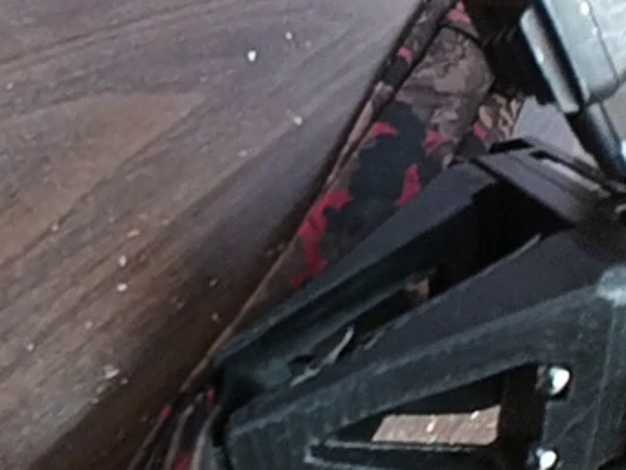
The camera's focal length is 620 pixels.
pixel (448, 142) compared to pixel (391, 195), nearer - Pixel (391, 195).
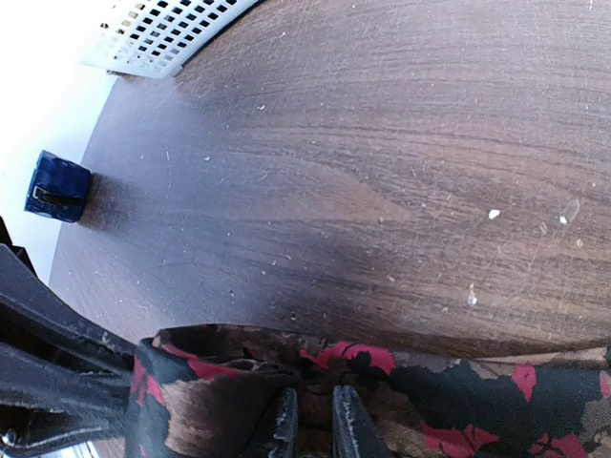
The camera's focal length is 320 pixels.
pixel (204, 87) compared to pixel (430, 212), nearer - Pixel (430, 212).
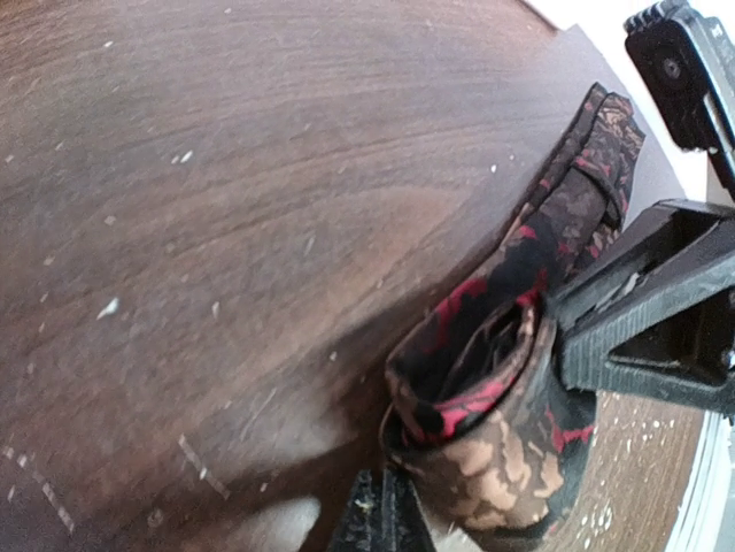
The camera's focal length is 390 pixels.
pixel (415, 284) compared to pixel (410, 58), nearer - Pixel (415, 284).
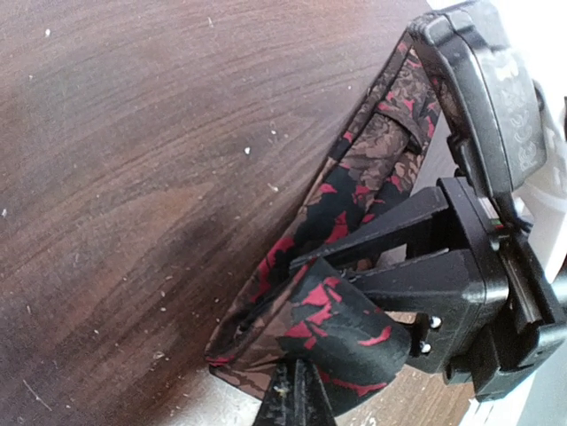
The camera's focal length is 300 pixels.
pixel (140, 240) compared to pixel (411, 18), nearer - Pixel (140, 240).
